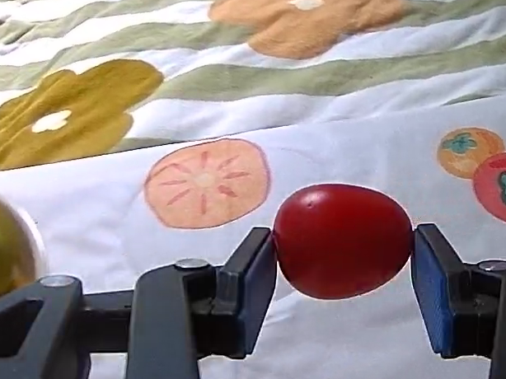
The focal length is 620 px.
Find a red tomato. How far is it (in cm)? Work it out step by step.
Location: (341, 241)
Edge pixels: (342, 184), (342, 298)
Span in the image = 298 − 184 = 114 px
Physical span ≈ 2.8 cm
Depth = focal length × physical span ÷ span in the image = 620 × 2.8 ÷ 114 = 15.2 cm
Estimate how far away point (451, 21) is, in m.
0.878
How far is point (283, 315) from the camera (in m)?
0.303
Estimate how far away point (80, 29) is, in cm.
91.9
